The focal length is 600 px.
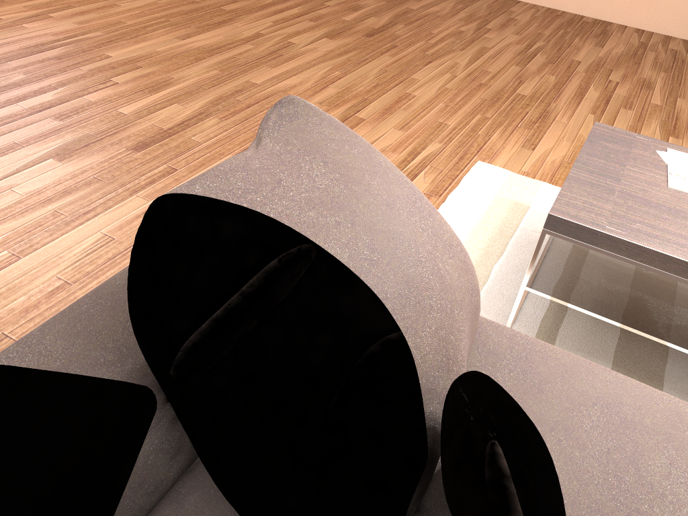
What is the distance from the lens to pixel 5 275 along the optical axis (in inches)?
83.6

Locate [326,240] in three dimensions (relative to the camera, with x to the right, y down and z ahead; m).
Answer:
(-0.03, -0.03, 0.88)

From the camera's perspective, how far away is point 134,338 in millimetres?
934

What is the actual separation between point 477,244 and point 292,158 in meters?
1.69

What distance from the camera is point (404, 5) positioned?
18.9 feet

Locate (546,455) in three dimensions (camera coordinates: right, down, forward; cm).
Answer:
(30, 29, 88)

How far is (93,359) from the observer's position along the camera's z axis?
35.1 inches

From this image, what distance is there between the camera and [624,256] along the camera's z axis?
174 centimetres

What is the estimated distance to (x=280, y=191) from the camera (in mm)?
927

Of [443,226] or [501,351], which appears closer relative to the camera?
[443,226]

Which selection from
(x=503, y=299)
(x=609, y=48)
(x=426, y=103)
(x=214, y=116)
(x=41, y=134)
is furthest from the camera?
(x=609, y=48)

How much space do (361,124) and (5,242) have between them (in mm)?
1974

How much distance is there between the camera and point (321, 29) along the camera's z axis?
4.83 m

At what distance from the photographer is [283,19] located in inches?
195

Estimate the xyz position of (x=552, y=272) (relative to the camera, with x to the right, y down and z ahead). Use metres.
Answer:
(0.71, 0.05, 2.04)

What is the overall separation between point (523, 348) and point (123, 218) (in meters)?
1.79

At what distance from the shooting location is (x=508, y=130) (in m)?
3.63

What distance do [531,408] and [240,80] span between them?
3164 mm

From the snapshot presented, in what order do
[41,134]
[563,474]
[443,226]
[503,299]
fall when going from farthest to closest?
1. [41,134]
2. [503,299]
3. [443,226]
4. [563,474]

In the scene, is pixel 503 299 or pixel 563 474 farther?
pixel 503 299

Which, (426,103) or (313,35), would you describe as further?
(313,35)

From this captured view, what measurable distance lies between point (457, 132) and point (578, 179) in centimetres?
163

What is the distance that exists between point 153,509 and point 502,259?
1.89m
